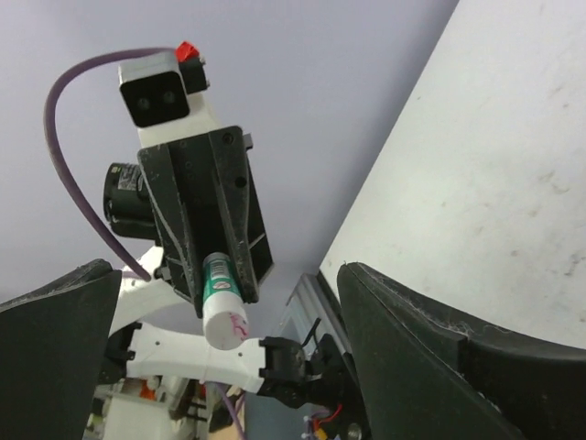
Q: how wide the stick is in cm?
A: About 1.8 cm across.
